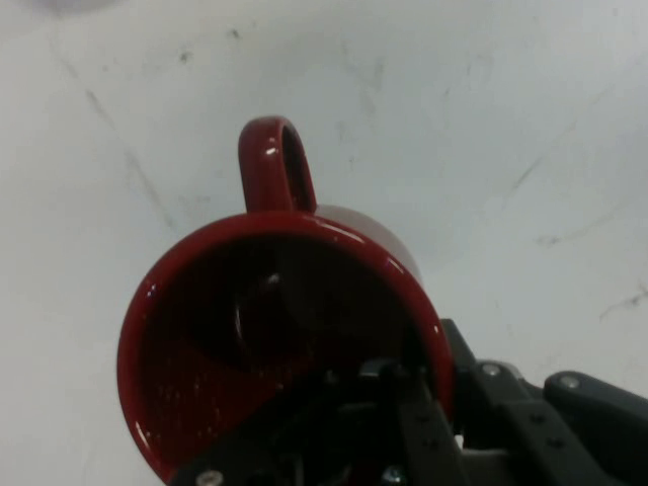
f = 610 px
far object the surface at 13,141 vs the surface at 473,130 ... surface at 13,141
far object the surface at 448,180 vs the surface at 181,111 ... surface at 181,111
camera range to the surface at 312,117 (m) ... 0.348
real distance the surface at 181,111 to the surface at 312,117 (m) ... 0.084
